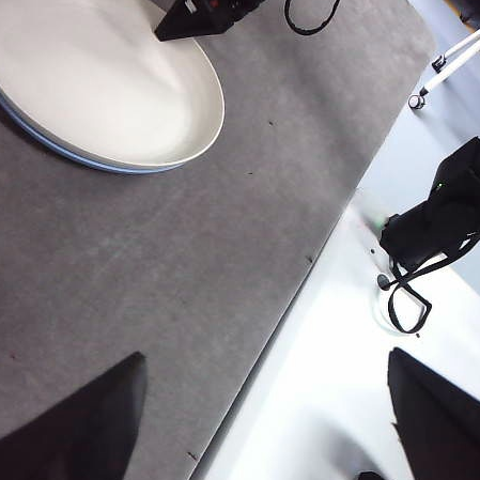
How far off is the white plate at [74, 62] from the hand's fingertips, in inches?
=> 15.2in
